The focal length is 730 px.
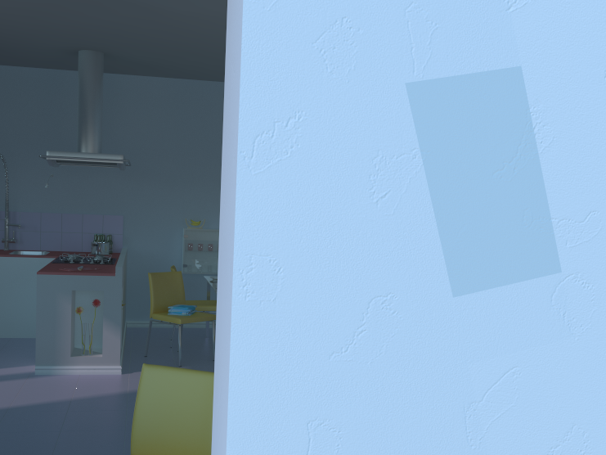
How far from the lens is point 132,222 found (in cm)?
721

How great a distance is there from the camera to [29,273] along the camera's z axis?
6.45 meters

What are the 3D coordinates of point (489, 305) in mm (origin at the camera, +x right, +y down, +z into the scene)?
(282, 118, 1100)

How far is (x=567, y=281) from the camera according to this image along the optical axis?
3.70 feet

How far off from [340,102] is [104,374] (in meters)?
4.68

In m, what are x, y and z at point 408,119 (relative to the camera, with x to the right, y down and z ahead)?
(0.15, -0.16, 1.06)

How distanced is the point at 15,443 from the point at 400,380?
3.26m

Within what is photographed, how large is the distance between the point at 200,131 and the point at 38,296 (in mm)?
2747

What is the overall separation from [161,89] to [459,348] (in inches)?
257

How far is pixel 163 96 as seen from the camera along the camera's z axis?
23.7ft

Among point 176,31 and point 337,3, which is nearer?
point 337,3

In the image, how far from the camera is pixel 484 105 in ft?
3.55

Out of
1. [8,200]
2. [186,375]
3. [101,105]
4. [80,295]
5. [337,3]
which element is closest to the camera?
[337,3]

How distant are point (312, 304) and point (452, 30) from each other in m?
0.44

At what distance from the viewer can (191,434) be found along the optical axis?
257 centimetres

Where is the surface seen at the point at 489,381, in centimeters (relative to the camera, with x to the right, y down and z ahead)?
(28, 24, 111)

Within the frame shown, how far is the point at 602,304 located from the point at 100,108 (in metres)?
5.51

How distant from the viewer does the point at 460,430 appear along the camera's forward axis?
1099 millimetres

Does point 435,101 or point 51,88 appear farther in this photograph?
point 51,88

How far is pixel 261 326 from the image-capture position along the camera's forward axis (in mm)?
1025

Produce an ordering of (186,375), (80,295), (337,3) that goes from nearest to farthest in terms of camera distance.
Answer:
(337,3)
(186,375)
(80,295)

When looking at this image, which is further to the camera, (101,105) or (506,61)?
(101,105)

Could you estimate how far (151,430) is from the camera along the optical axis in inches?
103
